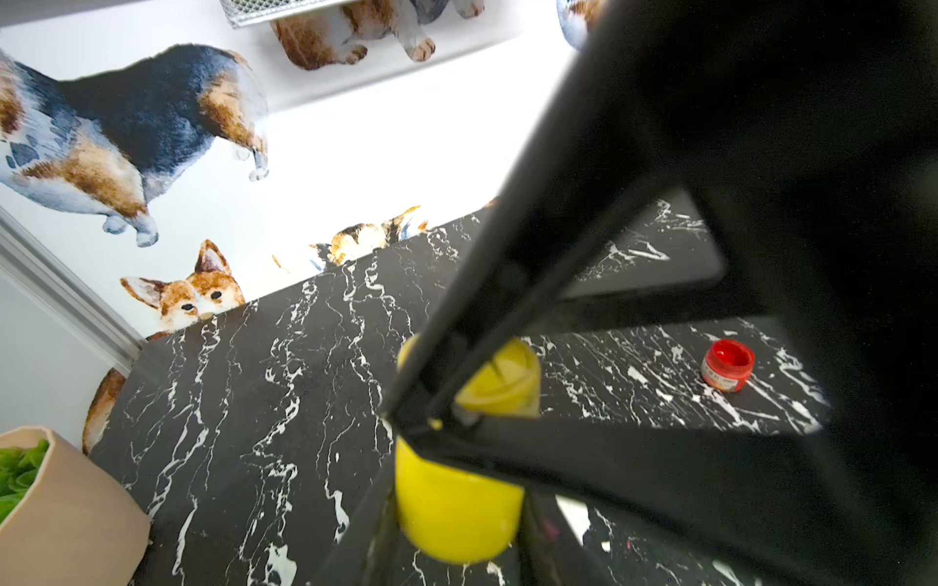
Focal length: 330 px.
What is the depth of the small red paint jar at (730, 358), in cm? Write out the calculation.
True span: about 4.3 cm
Edges: (716, 388), (739, 342)
Span in the image = sqrt((739 - 716)^2 + (388 - 342)^2) = 51 px
Distance = focal length * true span / span in the image = 330 * 4.3 / 51 = 27.8 cm
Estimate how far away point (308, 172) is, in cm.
53.7
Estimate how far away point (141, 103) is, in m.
0.420
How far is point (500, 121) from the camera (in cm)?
61.8
